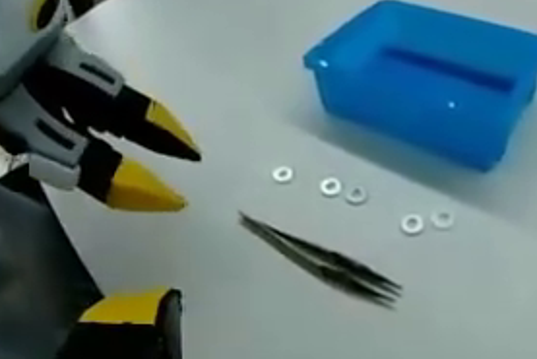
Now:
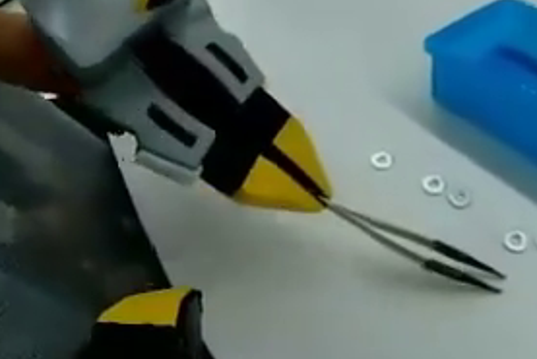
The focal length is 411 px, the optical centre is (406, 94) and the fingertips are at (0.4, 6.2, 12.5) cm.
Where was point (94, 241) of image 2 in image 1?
[57, 312]
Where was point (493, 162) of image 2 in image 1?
[385, 156]
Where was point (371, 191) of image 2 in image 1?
[274, 203]
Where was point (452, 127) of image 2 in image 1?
[344, 132]
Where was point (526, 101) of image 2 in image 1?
[410, 94]
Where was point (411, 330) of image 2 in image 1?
[329, 326]
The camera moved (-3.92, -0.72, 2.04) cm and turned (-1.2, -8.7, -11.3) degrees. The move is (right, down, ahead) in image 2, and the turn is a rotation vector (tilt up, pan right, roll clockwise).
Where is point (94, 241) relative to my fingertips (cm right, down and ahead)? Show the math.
Same point in image 1: (57, 312)
Lens distortion: too large to triangulate
Depth by eye ≈ 19.9 cm
Right of the camera ≈ -20.5 cm
Down from the camera ≈ 9.6 cm
Offset = (right, down, depth) - fingertips = (-20.5, 9.6, 19.9) - (0.4, 6.2, 12.5) = (-20.9, 3.4, 7.4) cm
Between the fingers? no
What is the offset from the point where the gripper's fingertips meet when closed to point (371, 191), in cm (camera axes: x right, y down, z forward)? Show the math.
Same point in image 1: (274, 203)
Lens distortion: too large to triangulate
Depth by eye ≈ 26.2 cm
Right of the camera = (x - centre x) * depth / focal length = (371 - 406) * 26.2 / 411 = -2.2 cm
Down from the camera = (y - centre y) * depth / focal length = (191 - 94) * 26.2 / 411 = 6.2 cm
Offset = (right, down, depth) - fingertips = (-2.2, 6.2, 26.2) - (0.4, 6.2, 12.5) = (-2.6, 0.0, 13.7) cm
Between the fingers? no
